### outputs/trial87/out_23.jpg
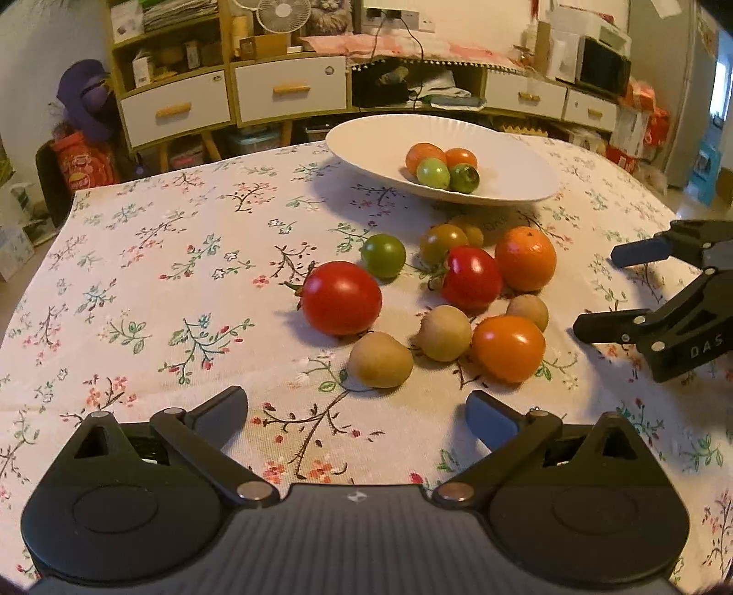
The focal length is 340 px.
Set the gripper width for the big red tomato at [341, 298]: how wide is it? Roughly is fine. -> 40 millimeters
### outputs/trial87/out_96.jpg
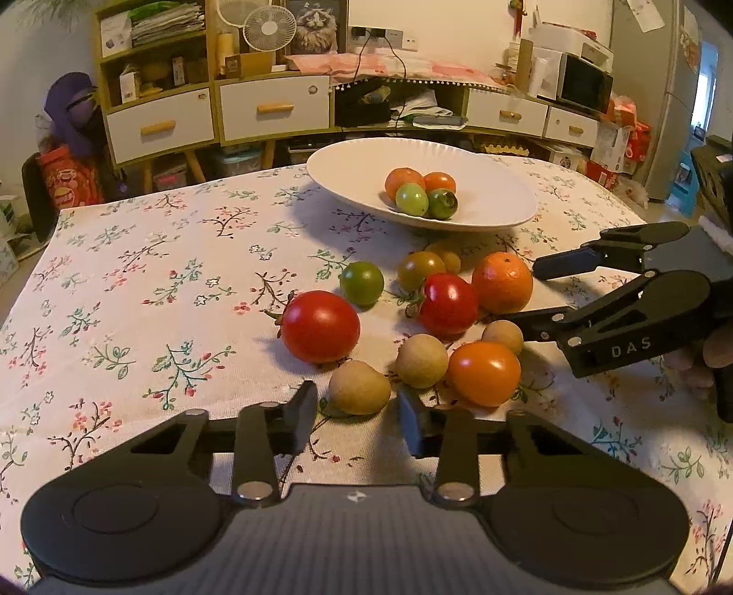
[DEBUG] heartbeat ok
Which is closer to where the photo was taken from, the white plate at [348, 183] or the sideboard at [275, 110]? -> the white plate
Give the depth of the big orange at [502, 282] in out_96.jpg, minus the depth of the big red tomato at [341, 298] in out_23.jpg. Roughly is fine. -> 31 millimeters
